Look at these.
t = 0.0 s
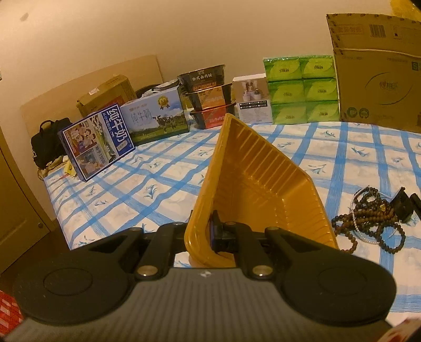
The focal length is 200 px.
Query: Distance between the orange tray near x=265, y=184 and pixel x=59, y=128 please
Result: They're about 1389 millimeters apart.
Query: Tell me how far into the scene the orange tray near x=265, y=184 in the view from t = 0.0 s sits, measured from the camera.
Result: I'd estimate 340 millimeters.
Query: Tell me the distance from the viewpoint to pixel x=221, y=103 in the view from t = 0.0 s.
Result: It's about 779 millimeters away.
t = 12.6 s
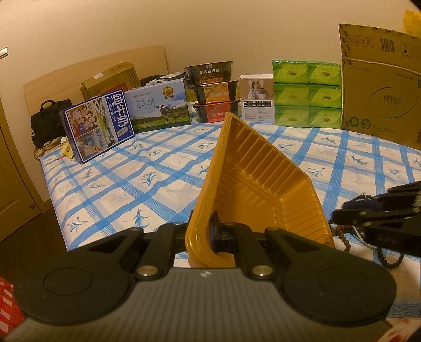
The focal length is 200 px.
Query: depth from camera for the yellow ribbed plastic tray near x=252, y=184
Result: Estimated at 329 millimeters.
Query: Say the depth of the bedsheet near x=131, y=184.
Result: Its depth is about 473 millimeters.
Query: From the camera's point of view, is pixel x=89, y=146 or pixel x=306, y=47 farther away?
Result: That's pixel x=306, y=47.
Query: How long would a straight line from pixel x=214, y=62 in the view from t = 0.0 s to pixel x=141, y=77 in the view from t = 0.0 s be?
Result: Estimated: 701 millimeters.
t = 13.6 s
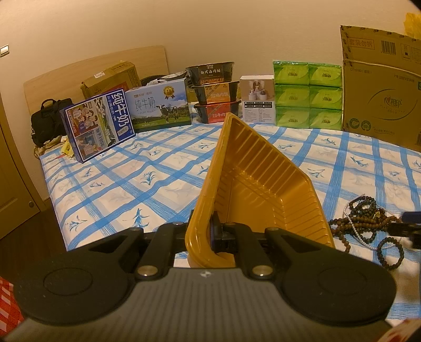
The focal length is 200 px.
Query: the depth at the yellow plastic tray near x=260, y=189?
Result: Close to 335 millimeters.
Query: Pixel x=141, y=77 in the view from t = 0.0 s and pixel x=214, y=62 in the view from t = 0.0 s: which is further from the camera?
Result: That's pixel x=141, y=77 in the view from t = 0.0 s.
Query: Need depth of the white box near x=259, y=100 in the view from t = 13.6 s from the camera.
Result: About 697 millimeters from the camera.
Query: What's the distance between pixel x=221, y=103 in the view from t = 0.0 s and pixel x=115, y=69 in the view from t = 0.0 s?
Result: I'd say 1204 millimeters.
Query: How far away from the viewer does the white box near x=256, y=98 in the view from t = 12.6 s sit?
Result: It's 700 millimeters away.
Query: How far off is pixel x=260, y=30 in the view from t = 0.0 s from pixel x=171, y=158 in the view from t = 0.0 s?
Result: 1102 millimeters
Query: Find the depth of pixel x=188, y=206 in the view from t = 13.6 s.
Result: Pixel x=188, y=206 in the view from t = 13.6 s sits about 370 millimeters away.
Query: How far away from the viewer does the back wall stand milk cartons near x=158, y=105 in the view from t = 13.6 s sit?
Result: It's about 803 millimeters away.
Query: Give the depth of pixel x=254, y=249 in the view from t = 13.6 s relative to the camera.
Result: That's 74 millimeters.
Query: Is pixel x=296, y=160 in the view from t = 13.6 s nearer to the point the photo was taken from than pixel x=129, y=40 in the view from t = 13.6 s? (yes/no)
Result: yes
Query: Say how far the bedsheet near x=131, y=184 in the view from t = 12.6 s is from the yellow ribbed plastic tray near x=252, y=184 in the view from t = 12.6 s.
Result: I'd say 305 millimeters.
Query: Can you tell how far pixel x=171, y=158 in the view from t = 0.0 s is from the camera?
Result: Pixel x=171, y=158 in the view from t = 0.0 s sits about 636 millimeters away.
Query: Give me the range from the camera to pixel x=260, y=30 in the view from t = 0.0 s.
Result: Close to 1054 millimeters.
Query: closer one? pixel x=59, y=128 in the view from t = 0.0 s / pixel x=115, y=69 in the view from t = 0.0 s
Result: Pixel x=59, y=128 in the view from t = 0.0 s sits closer.
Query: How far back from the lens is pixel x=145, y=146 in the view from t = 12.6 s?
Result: Approximately 695 millimeters.
